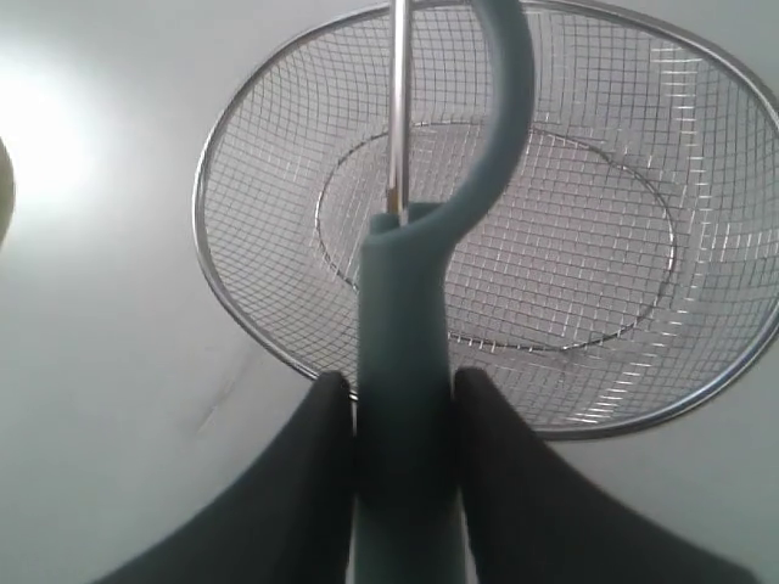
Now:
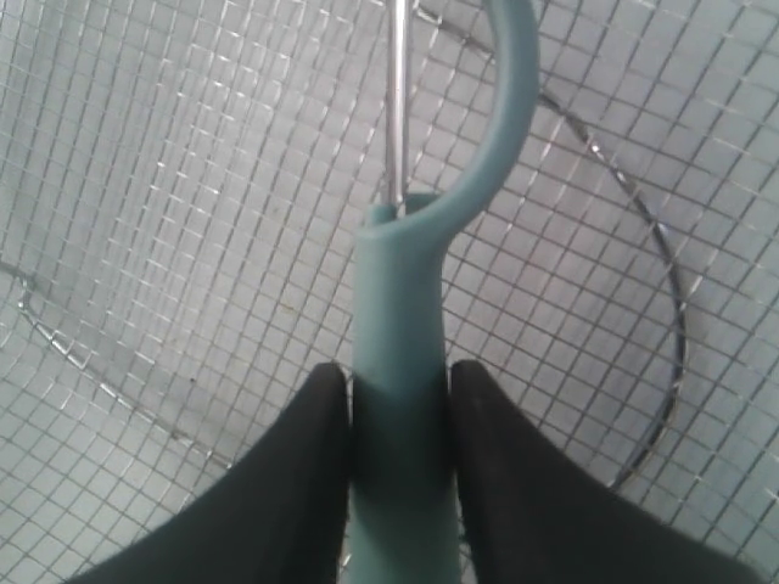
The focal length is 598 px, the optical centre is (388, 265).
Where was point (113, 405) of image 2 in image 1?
hidden
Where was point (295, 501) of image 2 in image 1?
on the gripper
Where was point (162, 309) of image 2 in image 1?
hidden
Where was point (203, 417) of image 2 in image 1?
hidden
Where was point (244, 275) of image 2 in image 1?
hidden
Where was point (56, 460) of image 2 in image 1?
hidden
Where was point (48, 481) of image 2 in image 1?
hidden
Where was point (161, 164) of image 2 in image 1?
hidden
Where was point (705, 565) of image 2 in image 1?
on the gripper
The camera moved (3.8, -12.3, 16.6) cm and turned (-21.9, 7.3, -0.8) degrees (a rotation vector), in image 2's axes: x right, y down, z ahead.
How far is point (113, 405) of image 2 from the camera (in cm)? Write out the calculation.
In image 1: hidden, so can't triangulate
Depth ≈ 34.0 cm
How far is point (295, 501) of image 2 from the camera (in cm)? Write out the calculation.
In image 1: it moves with the camera, so can't triangulate
Depth ≈ 7.5 cm
